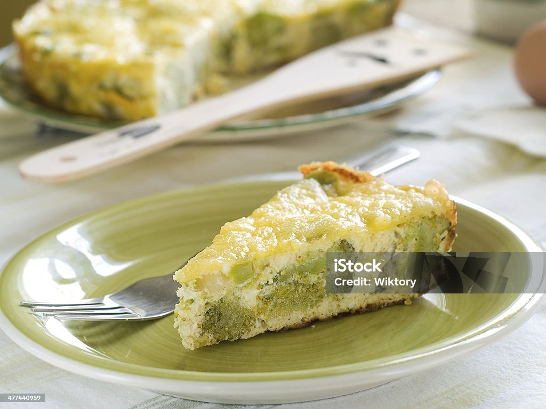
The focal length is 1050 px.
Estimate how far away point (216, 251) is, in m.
0.40
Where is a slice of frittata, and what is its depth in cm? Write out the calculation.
Pixel: (296, 249)
Edges: (176, 315), (442, 188)
Apparent span = sqrt((442 - 176)**2 + (315 - 188)**2) = 295 px
True span ~ 11.7 cm
Distance = focal length * true span / apparent span = 1050 * 11.7 / 295 = 41.6 cm
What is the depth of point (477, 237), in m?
0.43
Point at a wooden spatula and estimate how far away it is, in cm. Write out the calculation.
Pixel: (251, 98)
Edges: (22, 174), (464, 49)
Apparent span = sqrt((464 - 22)**2 + (174 - 49)**2) = 459 px
True span ~ 26.5 cm
Distance = focal length * true span / apparent span = 1050 * 26.5 / 459 = 60.6 cm
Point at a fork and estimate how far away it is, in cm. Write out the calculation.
Pixel: (165, 288)
Edges: (42, 315), (416, 152)
Apparent span = sqrt((416 - 42)**2 + (315 - 152)**2) = 408 px
True span ~ 16.2 cm
Distance = focal length * true span / apparent span = 1050 * 16.2 / 408 = 41.7 cm
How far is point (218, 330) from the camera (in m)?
0.40
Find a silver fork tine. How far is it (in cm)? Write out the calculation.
Pixel: (89, 312)
Edges: (42, 314), (131, 311)
Apparent span = sqrt((131 - 42)**2 + (314 - 311)**2) = 89 px
True span ~ 3.4 cm
Distance = focal length * true span / apparent span = 1050 * 3.4 / 89 = 40.1 cm
